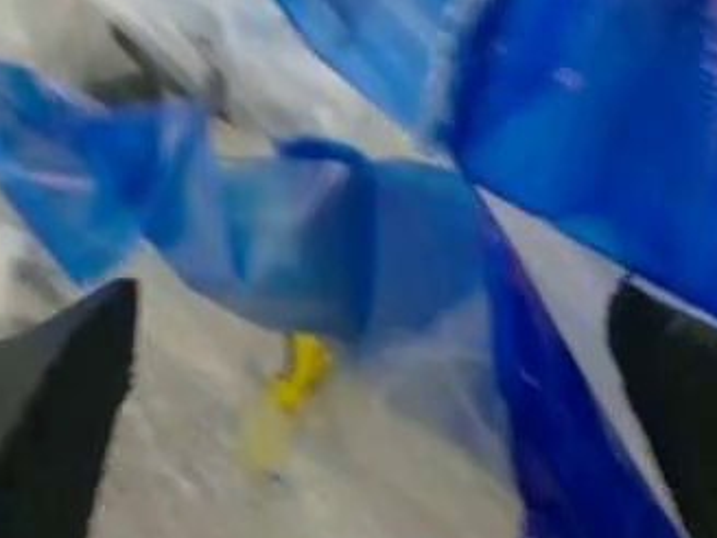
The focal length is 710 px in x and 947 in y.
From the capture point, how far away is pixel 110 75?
0.234 meters

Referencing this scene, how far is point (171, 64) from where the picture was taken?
242 mm

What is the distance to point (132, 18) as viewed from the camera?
23.1 cm

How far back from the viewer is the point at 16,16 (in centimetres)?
21.2

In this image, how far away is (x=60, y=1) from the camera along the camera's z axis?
0.219 m
